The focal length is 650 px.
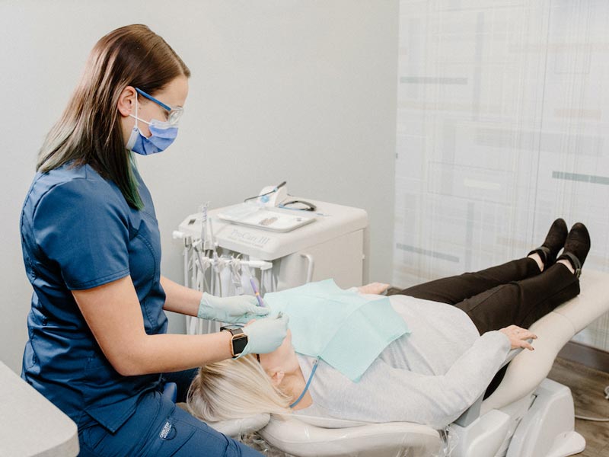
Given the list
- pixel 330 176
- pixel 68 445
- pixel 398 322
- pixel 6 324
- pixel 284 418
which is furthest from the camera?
pixel 330 176

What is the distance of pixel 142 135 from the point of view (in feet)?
4.15

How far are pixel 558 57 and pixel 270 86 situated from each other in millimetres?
1120

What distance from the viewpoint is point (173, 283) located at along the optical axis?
159 cm

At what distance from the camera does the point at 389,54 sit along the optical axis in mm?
3031

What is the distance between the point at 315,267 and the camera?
7.10 ft

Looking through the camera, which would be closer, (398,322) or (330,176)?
(398,322)

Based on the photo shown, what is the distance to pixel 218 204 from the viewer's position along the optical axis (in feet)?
8.12

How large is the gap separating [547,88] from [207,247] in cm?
149

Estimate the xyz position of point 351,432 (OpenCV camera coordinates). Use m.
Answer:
(0.10, 0.43, 1.37)

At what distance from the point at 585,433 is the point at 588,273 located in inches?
22.0

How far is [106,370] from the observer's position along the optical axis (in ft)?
3.97

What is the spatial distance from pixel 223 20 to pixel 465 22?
1088mm

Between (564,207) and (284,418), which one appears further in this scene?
(564,207)

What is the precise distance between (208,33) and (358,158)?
3.23 ft

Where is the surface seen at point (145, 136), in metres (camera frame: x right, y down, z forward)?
(-0.31, -0.18, 1.27)

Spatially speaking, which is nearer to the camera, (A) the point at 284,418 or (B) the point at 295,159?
(A) the point at 284,418

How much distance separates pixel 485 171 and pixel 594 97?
558 mm

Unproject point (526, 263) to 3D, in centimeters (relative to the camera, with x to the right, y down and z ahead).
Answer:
(78, 12, 229)

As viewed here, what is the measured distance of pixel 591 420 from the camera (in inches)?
91.0

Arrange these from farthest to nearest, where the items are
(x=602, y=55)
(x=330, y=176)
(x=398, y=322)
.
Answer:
(x=330, y=176) → (x=602, y=55) → (x=398, y=322)

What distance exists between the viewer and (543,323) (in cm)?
202

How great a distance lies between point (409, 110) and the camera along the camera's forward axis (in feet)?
10.1
